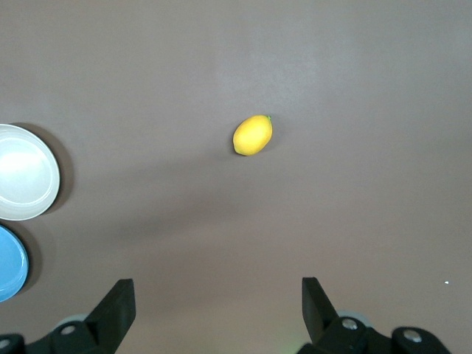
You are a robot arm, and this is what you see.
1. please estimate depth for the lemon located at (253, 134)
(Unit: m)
0.530 metres
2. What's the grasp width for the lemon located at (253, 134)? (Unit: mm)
71 millimetres
